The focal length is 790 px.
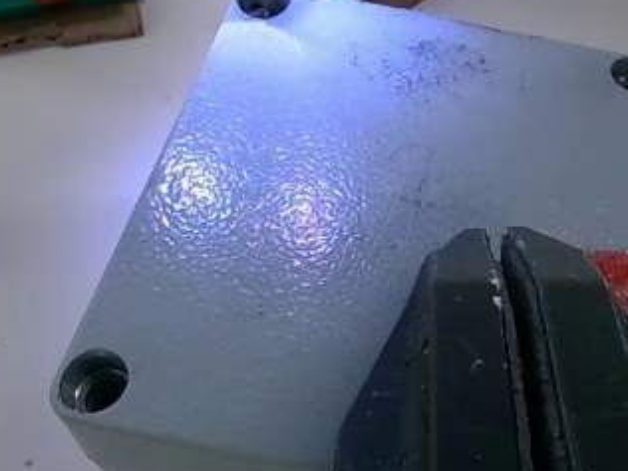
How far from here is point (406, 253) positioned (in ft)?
0.344

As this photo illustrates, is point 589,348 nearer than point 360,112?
Yes

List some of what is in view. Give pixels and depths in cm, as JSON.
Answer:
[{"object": "small square grey box", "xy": [360, 215], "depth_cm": 10.8}]

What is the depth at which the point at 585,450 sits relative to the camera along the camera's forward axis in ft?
0.195

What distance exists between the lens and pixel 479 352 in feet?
0.226

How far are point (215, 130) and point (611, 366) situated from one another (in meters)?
0.070

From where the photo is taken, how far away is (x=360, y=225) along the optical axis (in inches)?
4.22

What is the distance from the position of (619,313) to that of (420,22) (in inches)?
2.78

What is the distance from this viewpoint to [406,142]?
115 mm

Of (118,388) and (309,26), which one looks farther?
(309,26)

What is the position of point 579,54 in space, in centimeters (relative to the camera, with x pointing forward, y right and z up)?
(12.4, 4.4, 3.0)

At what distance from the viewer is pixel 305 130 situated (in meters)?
0.117

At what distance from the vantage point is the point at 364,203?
0.109 metres

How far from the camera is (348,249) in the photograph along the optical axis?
105 mm

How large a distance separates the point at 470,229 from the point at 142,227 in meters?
0.044

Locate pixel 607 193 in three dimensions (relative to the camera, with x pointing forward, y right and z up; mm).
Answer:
(109, 42, 6)

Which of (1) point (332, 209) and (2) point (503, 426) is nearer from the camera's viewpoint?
(2) point (503, 426)

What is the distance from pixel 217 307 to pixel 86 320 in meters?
0.016
